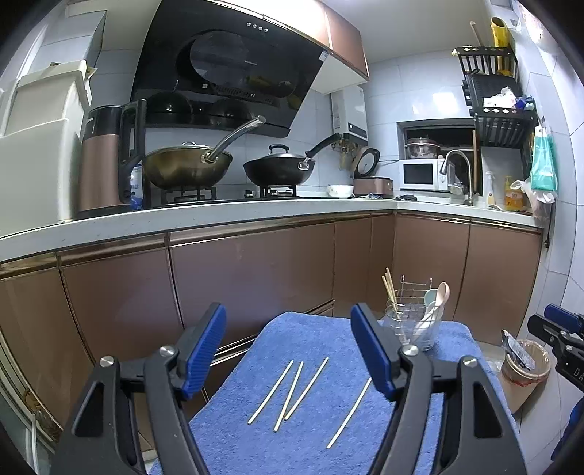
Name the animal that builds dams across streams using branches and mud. The beaver builds dams from branches and mud.
So how far away from us is pixel (224, 265) in this picture? 0.523 metres
Looking at this photo, is the blue towel at (314, 339) or pixel (276, 107) farther from where the picture was taken? pixel (276, 107)
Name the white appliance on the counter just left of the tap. A microwave
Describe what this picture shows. A robot's dark grippers with blue tips reach toward a blue cloth-covered table holding four loose chopsticks and a wire utensil basket, in a kitchen with brown cabinets and two woks on the stove.
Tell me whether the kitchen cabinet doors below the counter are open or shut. Shut
